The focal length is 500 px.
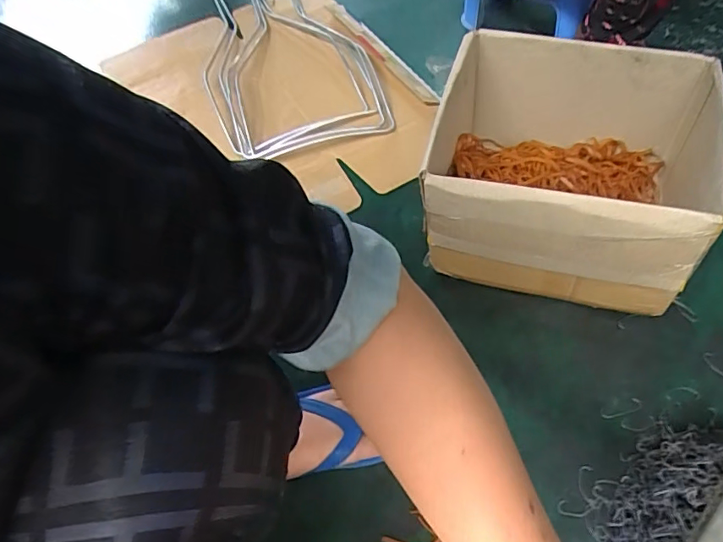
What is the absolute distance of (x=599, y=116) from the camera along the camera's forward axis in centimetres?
68.4

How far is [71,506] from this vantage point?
0.191 metres

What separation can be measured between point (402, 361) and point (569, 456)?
383 mm

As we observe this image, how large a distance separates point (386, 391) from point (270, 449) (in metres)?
0.063

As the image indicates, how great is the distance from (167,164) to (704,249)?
504 mm

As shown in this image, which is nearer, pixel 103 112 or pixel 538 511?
pixel 103 112

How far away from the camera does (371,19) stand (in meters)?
1.050

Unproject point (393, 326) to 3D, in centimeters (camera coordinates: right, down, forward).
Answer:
(1.8, 2.9, 26.2)

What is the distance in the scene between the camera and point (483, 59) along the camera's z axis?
679 millimetres

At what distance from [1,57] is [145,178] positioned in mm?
48

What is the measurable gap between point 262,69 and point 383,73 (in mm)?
224

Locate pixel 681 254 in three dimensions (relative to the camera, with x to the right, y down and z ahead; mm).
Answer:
(333, -17, 480)

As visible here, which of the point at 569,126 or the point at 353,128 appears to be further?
the point at 353,128

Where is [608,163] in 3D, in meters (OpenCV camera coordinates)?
(0.363, -0.157, 0.692)

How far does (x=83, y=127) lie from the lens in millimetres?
172

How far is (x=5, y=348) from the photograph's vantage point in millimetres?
160

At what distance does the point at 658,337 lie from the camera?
0.587 meters

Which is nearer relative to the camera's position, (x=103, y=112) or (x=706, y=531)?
(x=103, y=112)

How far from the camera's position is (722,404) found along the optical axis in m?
0.532

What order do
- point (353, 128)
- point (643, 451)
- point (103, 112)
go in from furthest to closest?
point (353, 128) > point (643, 451) > point (103, 112)

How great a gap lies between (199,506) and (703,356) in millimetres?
608

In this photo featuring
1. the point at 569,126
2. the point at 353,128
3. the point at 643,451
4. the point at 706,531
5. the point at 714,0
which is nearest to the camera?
the point at 706,531

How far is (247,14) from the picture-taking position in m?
1.022
